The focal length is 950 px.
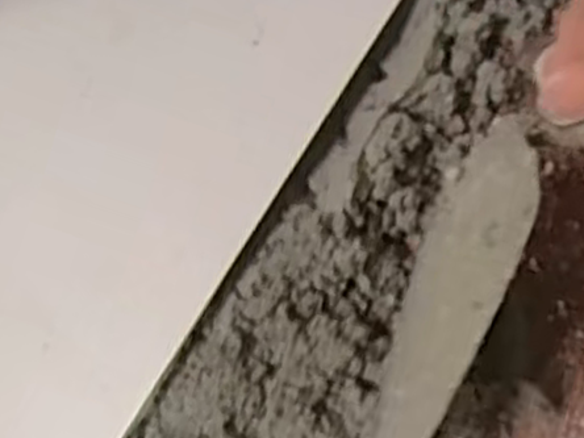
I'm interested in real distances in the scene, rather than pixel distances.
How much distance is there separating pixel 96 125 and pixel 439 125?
18.0 cm

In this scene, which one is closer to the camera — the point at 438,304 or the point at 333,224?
the point at 438,304

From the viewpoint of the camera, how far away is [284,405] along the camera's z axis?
1.448 feet

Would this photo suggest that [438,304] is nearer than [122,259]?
Yes

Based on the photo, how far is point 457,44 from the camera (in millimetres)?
515

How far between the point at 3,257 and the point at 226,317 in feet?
0.36

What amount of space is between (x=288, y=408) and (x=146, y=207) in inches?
4.99

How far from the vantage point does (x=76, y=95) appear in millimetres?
489

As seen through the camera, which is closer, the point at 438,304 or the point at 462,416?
the point at 438,304

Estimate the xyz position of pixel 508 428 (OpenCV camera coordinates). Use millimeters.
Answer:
(104, 100, 460)

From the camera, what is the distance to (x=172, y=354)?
448 millimetres

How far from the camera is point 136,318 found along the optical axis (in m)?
0.46

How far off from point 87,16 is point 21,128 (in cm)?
7.1

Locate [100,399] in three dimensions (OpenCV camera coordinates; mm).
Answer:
(-88, 83, 440)

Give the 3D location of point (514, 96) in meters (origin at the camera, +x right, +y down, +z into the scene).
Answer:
(0.123, -0.067, 0.522)

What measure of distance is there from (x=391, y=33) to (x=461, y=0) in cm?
4.3

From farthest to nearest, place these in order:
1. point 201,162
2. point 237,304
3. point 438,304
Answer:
point 201,162
point 237,304
point 438,304

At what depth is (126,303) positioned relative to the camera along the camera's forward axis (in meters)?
0.47

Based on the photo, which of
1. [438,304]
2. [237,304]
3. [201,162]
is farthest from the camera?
[201,162]

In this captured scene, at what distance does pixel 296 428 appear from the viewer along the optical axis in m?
0.44

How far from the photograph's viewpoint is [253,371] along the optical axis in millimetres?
453

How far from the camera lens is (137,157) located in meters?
0.49

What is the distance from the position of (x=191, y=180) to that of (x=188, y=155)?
1.4 cm
